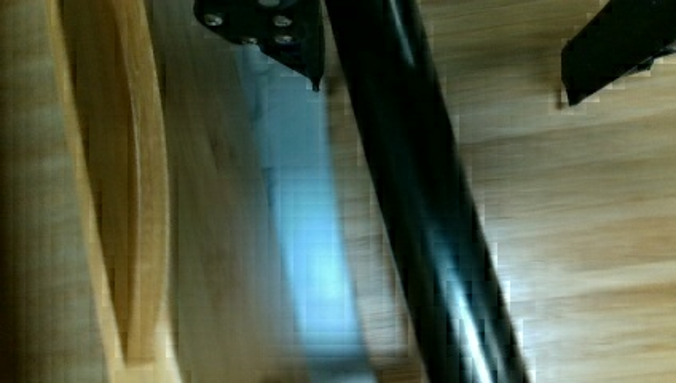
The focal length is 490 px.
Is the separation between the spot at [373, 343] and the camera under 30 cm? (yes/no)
yes
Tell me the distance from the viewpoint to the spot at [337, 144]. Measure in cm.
19.0
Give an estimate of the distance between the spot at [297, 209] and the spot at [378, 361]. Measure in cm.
6.4
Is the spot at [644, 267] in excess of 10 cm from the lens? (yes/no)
yes
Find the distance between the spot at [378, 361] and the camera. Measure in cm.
17.8
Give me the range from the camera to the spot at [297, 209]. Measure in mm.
191
